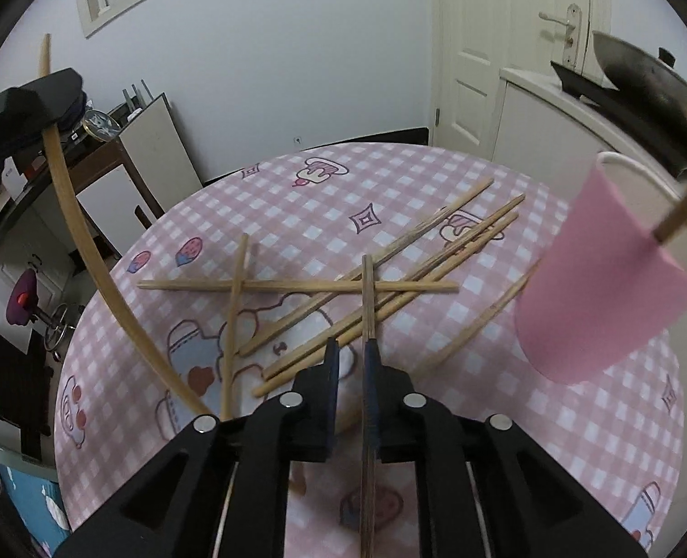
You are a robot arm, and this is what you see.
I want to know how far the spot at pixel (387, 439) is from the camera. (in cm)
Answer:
6.8 centimeters
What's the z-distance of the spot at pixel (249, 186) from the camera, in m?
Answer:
0.263 meters
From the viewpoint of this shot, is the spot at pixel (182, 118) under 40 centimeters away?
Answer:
nope
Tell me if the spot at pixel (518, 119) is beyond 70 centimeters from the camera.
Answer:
nope
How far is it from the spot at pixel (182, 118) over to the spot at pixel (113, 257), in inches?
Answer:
38.3 inches
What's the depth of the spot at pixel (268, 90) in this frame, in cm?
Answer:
111.9 centimeters
